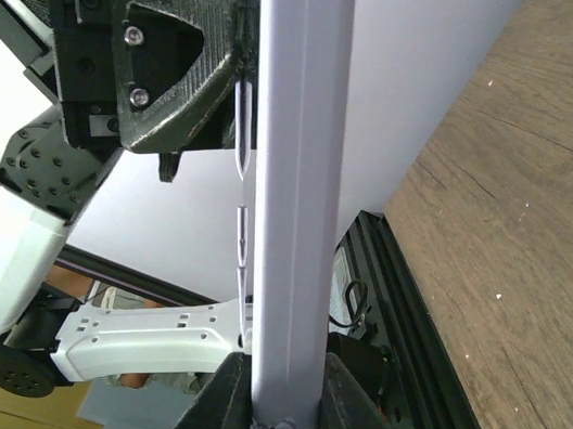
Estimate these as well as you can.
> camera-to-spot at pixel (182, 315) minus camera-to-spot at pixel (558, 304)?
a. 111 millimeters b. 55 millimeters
a
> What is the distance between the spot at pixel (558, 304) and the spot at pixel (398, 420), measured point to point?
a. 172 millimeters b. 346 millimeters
a
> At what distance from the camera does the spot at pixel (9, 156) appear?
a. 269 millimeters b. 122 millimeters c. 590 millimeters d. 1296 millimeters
a
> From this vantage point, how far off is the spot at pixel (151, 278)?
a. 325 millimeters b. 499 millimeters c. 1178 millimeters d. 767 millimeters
d
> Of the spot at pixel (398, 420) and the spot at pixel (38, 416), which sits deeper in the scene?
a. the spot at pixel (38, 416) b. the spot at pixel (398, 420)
a
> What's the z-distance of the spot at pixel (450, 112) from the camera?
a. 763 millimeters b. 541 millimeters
b
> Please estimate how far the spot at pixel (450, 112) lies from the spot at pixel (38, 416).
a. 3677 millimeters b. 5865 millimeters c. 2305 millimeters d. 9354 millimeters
a
